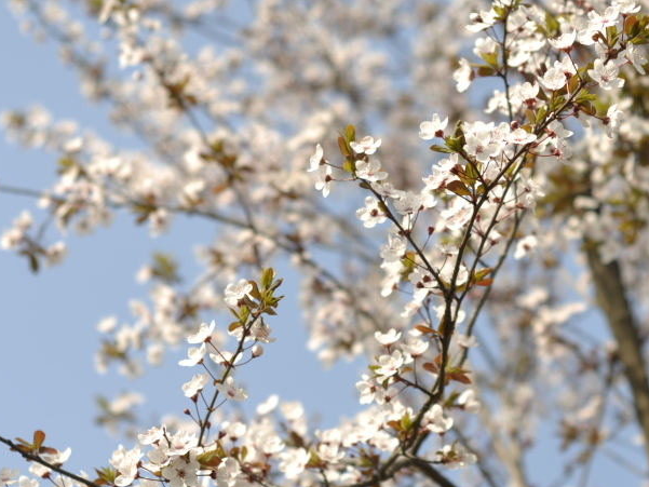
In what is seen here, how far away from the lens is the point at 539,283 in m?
6.84

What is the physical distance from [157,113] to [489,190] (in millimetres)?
5112

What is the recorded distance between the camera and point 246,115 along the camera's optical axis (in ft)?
21.3

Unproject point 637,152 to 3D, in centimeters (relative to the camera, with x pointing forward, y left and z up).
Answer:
(328, -133, 39)

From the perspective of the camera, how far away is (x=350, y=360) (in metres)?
3.62

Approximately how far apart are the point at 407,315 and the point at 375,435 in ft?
1.50

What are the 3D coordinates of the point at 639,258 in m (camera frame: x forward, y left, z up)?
(6.03, -2.45, -0.12)

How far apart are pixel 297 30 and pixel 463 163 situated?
556 centimetres

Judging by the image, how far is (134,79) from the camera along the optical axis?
3784 mm

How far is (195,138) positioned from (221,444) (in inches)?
96.9

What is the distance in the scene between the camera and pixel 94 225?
12.7 feet

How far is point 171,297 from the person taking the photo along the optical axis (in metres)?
3.91

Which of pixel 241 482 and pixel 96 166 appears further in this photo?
pixel 96 166

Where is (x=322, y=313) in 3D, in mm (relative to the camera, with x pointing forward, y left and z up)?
(3736, 8, -326)

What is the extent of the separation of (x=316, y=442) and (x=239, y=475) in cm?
36

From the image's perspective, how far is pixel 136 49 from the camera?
372 centimetres

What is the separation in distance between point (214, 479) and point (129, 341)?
75.5 inches

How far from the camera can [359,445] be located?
2.32m

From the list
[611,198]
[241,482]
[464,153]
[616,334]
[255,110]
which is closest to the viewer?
[464,153]

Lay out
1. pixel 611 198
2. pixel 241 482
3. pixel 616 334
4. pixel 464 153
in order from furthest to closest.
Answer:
pixel 616 334 > pixel 611 198 > pixel 241 482 > pixel 464 153

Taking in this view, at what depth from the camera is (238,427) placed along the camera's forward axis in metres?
2.24

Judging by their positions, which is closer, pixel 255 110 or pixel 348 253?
pixel 348 253

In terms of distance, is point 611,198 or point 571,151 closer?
point 571,151
